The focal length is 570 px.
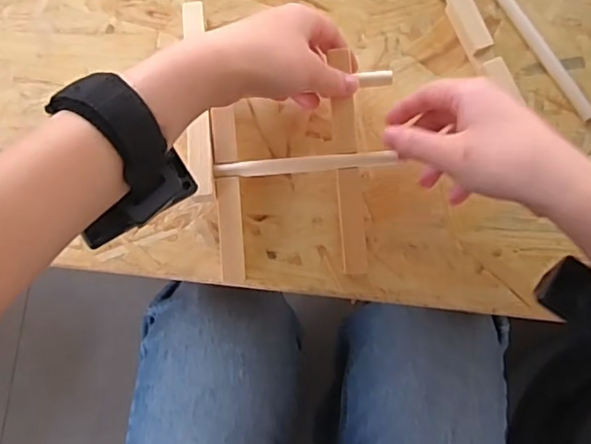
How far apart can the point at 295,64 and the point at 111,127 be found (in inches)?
4.57

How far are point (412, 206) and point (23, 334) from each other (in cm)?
70.7

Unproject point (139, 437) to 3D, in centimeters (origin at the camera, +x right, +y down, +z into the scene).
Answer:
(-12.9, 17.8, 47.0)

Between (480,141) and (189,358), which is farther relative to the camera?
(189,358)

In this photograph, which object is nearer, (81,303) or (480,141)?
(480,141)

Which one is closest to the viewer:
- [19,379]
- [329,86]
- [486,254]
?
[329,86]

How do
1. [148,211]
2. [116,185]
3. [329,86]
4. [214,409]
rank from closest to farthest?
[116,185]
[148,211]
[329,86]
[214,409]

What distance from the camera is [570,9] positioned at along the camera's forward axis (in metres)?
0.45

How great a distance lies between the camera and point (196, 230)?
396 millimetres

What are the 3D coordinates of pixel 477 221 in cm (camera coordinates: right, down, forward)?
(12.8, 0.0, 40.6)

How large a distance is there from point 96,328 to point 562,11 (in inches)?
29.90

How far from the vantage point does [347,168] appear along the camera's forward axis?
38.5 centimetres

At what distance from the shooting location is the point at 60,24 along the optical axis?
420mm

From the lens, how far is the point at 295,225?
400 millimetres

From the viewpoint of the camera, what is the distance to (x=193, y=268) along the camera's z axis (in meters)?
0.39

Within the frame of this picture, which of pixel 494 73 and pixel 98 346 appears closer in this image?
pixel 494 73

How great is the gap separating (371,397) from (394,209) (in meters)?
0.18

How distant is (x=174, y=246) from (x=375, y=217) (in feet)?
0.47

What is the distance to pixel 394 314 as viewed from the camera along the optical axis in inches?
19.02

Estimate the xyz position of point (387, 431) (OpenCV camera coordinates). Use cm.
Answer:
(7.6, 17.5, 48.1)

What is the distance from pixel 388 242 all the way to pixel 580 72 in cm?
19.9

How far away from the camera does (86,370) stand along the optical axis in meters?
0.88

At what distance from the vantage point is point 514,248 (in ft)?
1.33
